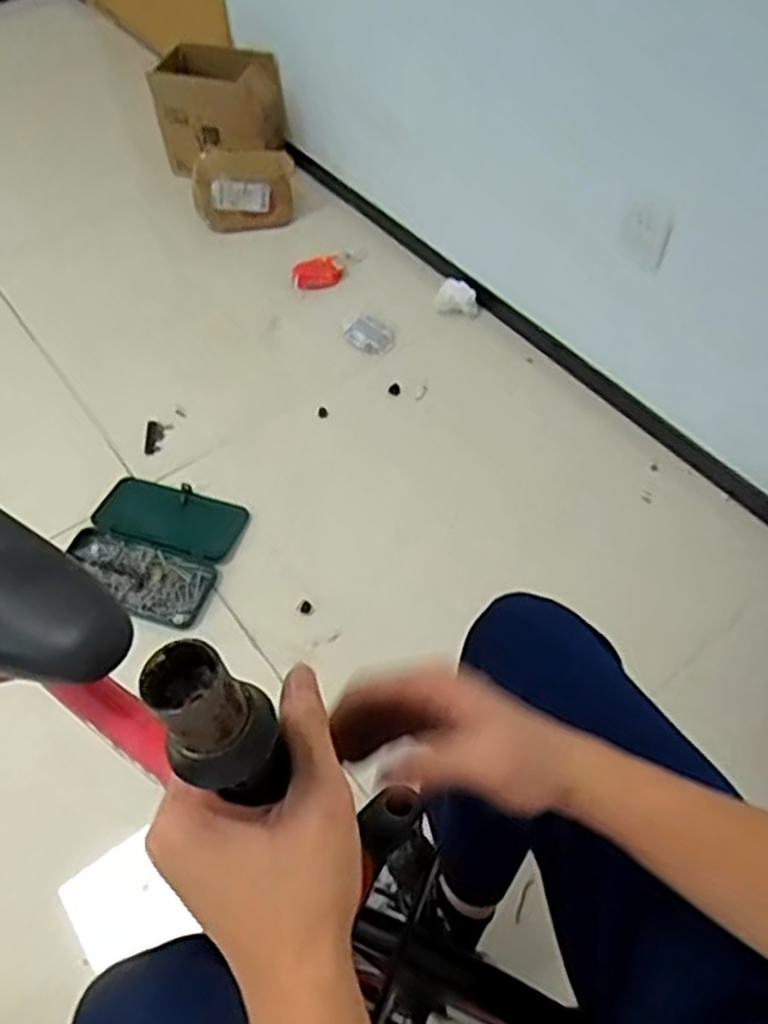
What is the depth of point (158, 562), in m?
1.241
